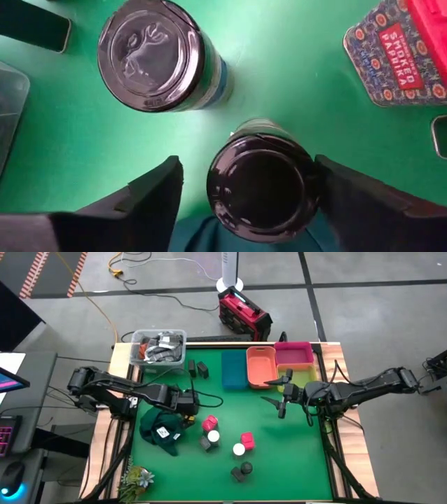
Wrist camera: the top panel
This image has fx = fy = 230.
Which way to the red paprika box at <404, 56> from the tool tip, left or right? My answer: right.
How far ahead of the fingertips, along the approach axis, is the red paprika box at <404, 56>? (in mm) About 25 mm along the axis.
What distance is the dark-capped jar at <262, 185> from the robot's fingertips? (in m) Around 0.027 m, I'd say.
